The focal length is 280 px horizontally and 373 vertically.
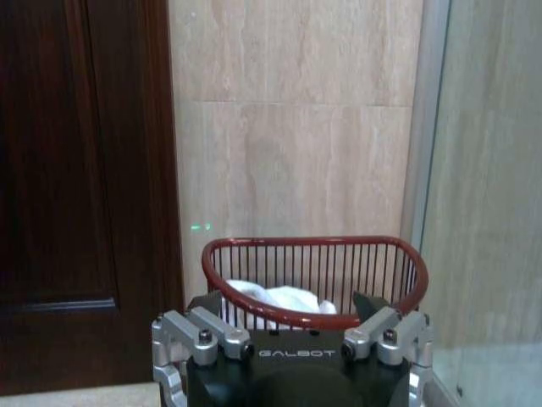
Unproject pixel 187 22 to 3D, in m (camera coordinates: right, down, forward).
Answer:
(-0.157, -0.251, 0.497)

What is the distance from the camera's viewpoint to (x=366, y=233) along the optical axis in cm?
60.0

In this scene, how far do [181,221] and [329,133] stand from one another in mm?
331

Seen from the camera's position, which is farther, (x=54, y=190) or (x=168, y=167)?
(x=54, y=190)

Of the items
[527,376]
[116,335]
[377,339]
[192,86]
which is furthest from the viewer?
[116,335]

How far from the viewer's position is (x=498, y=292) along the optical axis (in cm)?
41.7

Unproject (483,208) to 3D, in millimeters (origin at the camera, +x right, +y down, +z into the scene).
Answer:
(342, 2, 443)

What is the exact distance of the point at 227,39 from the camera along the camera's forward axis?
0.51m

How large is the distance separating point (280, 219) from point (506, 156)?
0.38 meters

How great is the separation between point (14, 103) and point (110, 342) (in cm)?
46.0

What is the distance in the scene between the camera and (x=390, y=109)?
0.56 meters

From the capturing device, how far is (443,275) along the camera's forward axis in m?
0.53

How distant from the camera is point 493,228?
0.43 metres

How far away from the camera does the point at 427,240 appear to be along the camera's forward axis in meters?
0.56

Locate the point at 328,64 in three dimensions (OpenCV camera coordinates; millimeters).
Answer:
(105, -208, 532)

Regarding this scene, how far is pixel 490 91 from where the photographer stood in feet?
1.40

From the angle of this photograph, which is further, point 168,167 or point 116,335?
point 116,335

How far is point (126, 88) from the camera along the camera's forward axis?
1.939ft

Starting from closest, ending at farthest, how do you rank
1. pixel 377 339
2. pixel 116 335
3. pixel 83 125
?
1. pixel 377 339
2. pixel 83 125
3. pixel 116 335

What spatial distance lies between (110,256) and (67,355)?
0.24 metres

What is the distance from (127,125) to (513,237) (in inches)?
28.51

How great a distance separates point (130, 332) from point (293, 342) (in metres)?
0.71

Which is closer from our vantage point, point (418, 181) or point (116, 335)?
point (418, 181)
